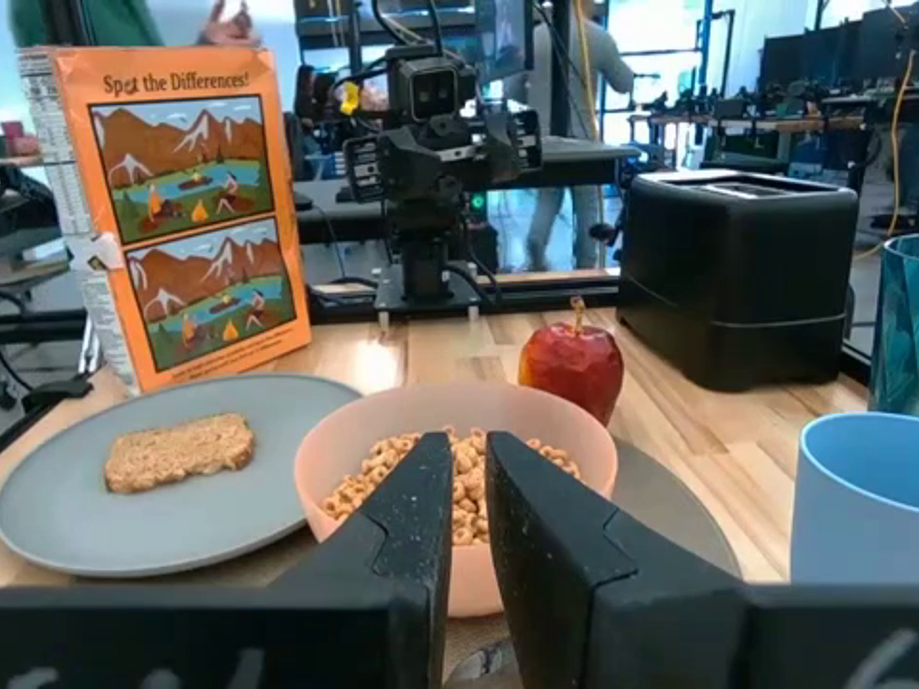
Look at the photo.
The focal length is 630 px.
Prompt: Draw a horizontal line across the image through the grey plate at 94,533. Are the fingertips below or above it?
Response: Above

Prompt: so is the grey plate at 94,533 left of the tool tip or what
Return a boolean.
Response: True

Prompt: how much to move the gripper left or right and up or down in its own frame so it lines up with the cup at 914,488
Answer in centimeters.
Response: right by 20.8 / down by 9.7

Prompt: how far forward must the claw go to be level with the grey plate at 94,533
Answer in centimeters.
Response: 22.4

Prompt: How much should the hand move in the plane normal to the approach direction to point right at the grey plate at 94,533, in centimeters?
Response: left by 21.0 / down by 18.6

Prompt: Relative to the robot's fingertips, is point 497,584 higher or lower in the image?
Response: Lower

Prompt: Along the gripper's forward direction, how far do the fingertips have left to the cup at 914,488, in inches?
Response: 5.4

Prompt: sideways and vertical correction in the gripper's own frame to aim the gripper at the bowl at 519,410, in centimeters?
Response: right by 5.7 / down by 12.4

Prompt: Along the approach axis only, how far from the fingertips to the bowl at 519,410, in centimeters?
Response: 27.0

